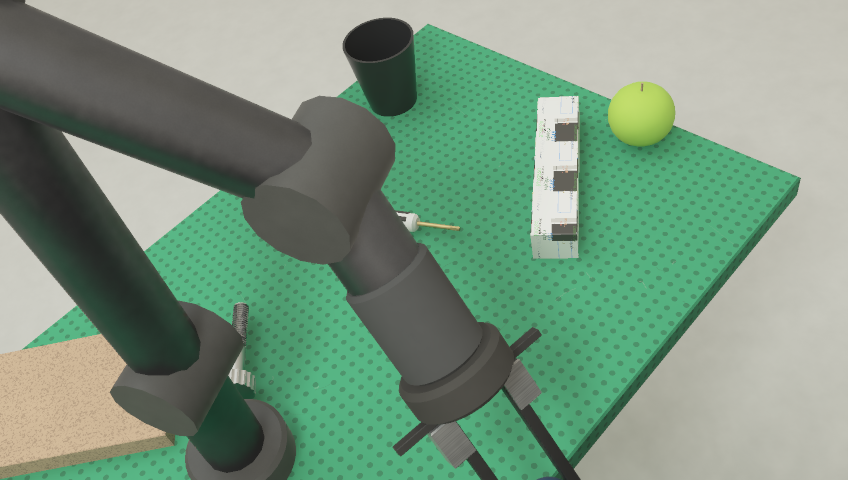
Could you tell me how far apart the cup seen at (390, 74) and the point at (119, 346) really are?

Around 507 mm.

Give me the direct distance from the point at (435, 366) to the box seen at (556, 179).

Approximately 387 mm.

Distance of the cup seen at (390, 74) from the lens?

Its depth is about 980 mm.

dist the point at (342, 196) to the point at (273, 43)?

Roughly 2124 mm in a straight line.

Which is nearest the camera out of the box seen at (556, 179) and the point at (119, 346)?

The point at (119, 346) is closer to the camera.

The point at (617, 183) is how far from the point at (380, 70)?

295 mm or so.

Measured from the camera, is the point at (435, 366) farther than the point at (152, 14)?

No

